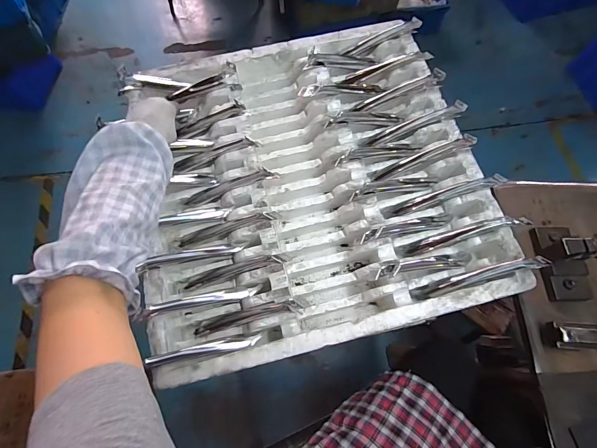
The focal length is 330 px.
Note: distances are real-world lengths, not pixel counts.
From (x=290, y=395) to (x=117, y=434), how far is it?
107.3 centimetres

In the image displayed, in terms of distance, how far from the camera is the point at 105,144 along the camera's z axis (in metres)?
0.441

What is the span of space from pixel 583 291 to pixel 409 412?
1.164ft

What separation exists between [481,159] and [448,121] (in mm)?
1252

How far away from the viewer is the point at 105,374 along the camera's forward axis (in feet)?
0.778

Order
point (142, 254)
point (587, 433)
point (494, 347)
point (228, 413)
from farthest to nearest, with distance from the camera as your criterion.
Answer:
1. point (228, 413)
2. point (494, 347)
3. point (587, 433)
4. point (142, 254)

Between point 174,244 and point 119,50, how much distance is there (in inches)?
65.22

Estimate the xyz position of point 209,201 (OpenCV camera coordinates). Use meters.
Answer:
(-0.149, -0.038, 0.556)

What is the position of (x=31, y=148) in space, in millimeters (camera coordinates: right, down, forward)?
(-1236, -350, 1534)

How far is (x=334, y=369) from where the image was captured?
1.210 m

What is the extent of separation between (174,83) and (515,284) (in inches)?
26.44

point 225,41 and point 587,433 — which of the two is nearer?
point 587,433

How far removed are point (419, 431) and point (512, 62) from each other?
1.971 meters

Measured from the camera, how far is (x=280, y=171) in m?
0.567

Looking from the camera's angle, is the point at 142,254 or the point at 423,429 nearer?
the point at 142,254

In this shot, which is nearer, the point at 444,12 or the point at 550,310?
the point at 550,310

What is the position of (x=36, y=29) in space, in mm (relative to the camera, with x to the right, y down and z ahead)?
(-1103, -820, 1398)

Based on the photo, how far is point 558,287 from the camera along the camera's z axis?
1.827 feet

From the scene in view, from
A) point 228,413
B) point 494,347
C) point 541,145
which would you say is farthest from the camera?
point 541,145

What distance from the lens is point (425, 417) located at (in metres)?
0.545

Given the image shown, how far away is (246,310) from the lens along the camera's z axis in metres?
0.478

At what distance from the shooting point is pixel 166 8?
1.829 m

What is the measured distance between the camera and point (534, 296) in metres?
0.557
